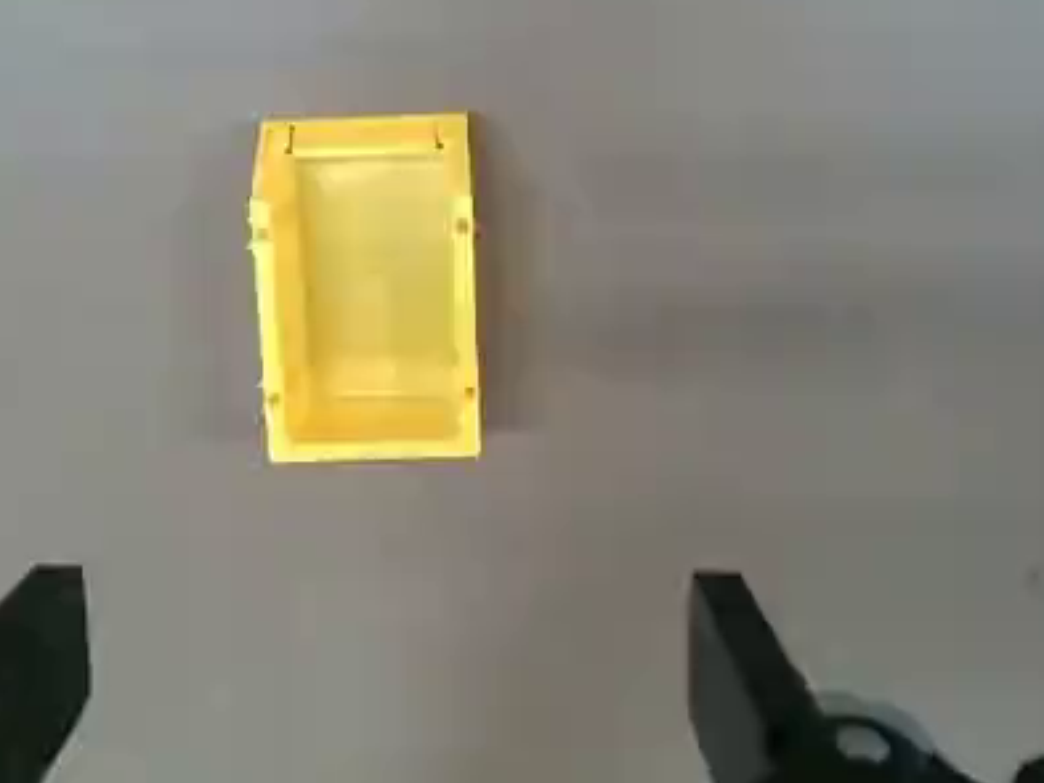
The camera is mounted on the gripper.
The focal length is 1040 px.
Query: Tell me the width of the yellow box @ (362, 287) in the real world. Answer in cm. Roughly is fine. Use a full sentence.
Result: The span of the yellow box @ (362, 287) from edge to edge is 11 cm.
